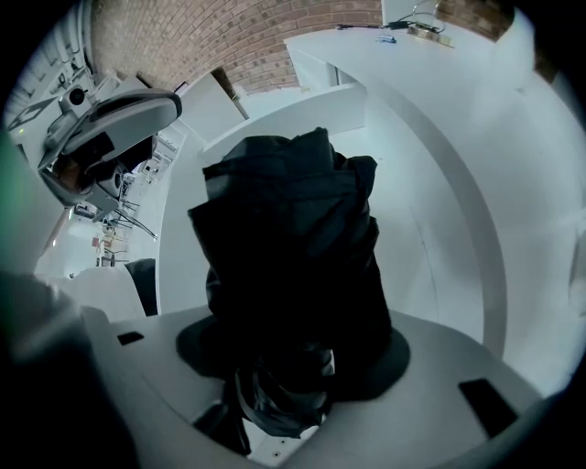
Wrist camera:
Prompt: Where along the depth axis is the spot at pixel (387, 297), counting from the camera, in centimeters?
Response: ~14.0 cm.

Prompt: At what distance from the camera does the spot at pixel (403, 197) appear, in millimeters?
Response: ~157 mm.

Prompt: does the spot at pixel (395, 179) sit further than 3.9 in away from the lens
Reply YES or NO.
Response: YES.

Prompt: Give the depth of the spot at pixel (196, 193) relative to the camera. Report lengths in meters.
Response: ~0.192 m.

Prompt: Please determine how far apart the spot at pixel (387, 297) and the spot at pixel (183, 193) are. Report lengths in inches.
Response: ~12.2 in.

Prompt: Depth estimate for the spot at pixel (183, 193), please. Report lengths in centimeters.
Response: ~16.9 cm.

